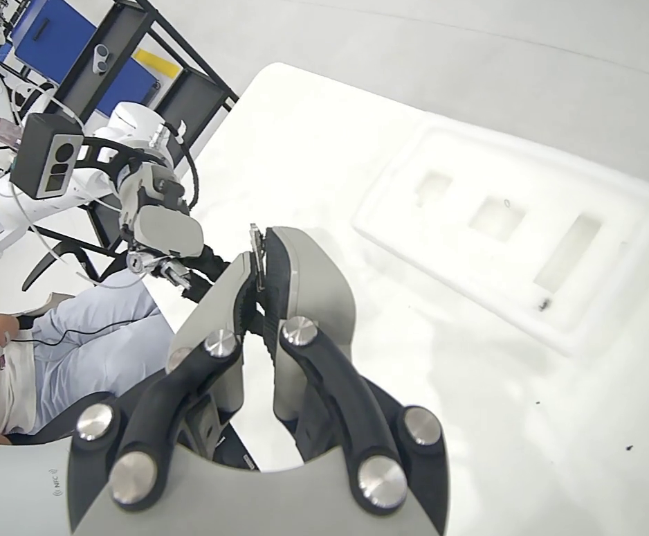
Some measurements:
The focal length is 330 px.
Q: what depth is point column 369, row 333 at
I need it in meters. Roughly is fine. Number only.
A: 0.50
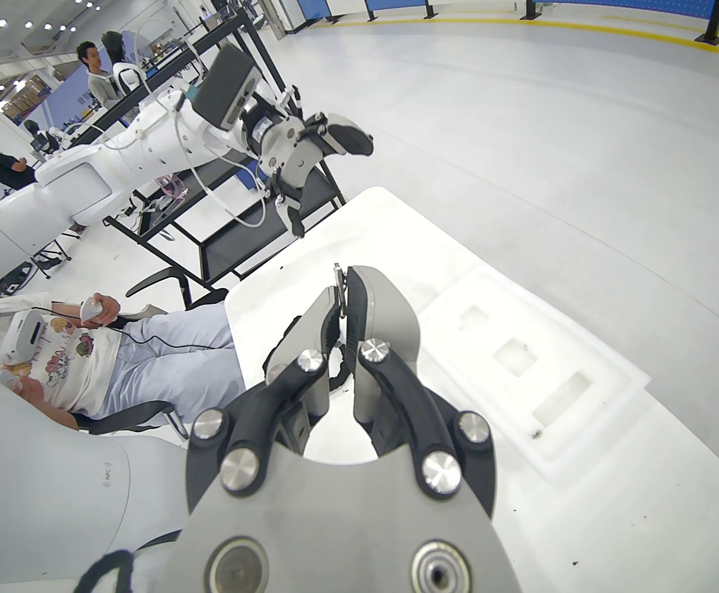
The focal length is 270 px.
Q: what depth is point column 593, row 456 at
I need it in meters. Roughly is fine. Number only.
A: 0.35
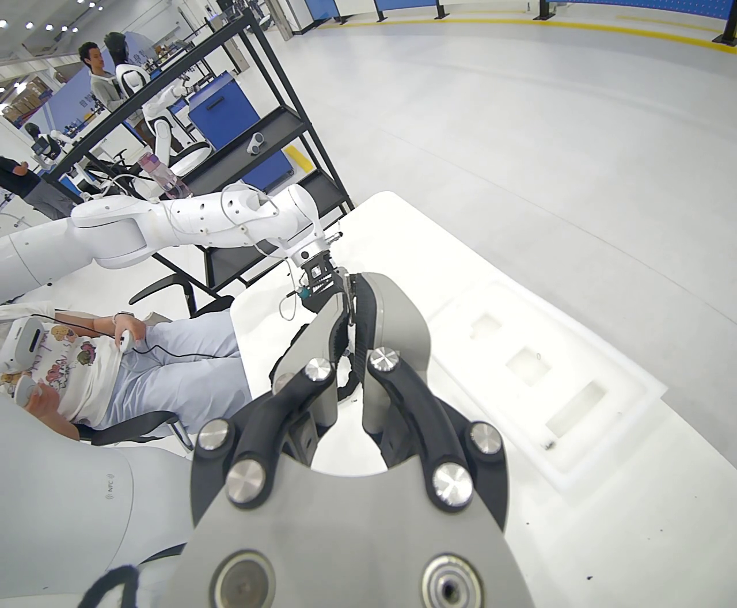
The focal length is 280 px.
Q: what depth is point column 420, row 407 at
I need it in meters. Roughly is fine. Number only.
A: 0.07
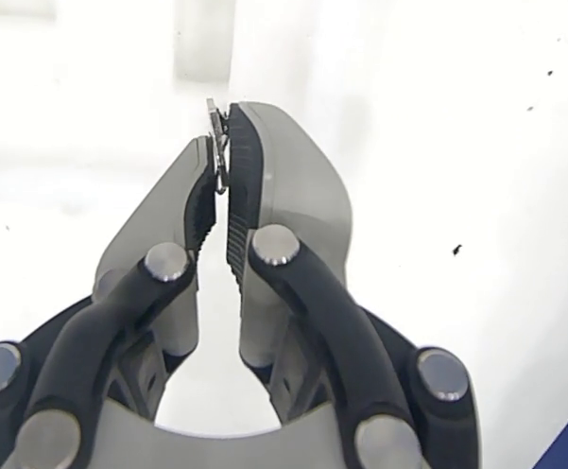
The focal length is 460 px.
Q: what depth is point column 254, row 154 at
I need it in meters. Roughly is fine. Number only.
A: 0.11
